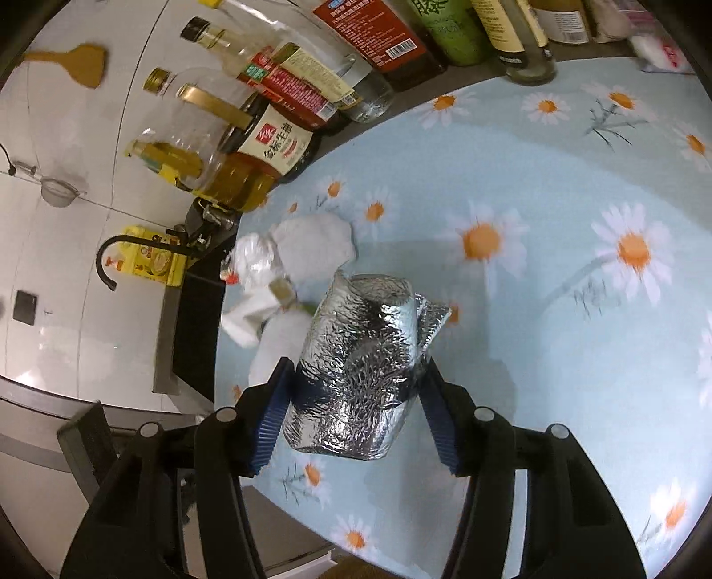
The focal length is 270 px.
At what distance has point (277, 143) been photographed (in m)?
0.29

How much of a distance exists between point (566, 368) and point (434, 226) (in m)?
0.13

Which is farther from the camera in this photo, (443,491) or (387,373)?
(443,491)

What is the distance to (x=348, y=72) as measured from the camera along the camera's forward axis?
8.20 inches

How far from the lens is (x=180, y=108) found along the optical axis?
24.0cm

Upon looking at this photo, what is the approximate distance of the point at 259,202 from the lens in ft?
1.35

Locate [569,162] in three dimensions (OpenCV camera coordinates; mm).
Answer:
(144, -89, 123)

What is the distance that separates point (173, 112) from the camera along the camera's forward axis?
245 millimetres

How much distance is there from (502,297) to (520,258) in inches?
1.05

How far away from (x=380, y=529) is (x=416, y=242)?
0.23 meters

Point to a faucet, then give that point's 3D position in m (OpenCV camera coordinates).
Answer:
(141,241), at (-0.559, -0.143, 0.551)

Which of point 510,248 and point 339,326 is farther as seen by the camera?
point 510,248

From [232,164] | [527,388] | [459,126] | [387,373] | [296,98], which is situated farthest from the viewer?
[232,164]

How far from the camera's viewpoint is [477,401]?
142 millimetres

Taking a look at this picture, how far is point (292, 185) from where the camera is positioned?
1.153 feet

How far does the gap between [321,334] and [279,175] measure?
31.0 centimetres

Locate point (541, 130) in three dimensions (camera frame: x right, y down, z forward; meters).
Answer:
(0.139, -0.122, 0.138)

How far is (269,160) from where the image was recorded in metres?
0.31
